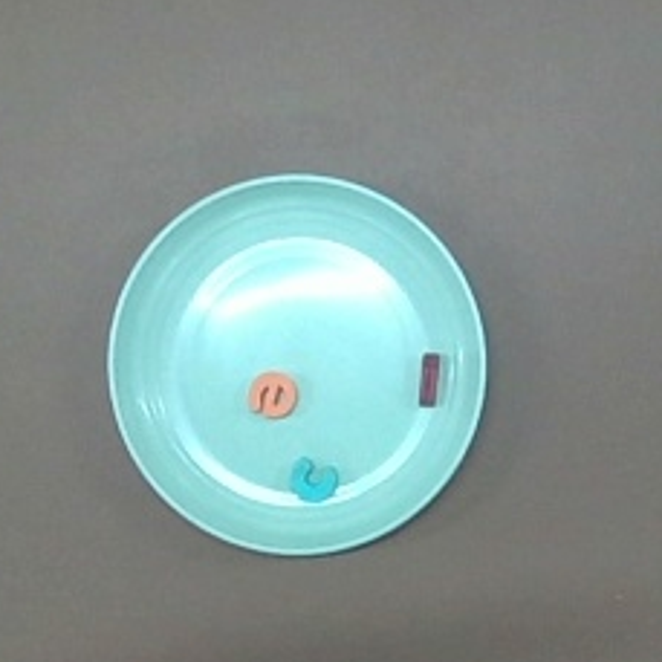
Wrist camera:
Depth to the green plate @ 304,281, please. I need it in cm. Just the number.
60.0

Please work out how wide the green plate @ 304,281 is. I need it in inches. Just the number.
7.7

